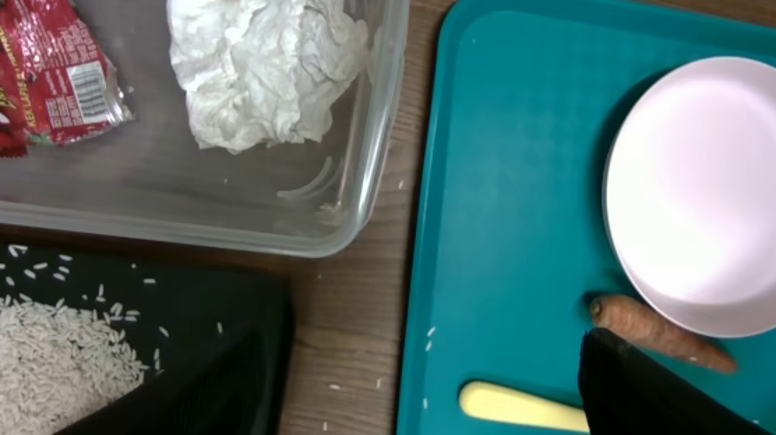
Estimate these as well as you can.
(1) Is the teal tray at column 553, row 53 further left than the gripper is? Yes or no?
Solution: No
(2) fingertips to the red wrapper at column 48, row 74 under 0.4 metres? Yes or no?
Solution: Yes
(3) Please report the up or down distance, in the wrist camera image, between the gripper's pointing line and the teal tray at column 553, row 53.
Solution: 0.018 metres up
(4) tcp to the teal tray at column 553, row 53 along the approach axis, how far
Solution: 0.240 metres
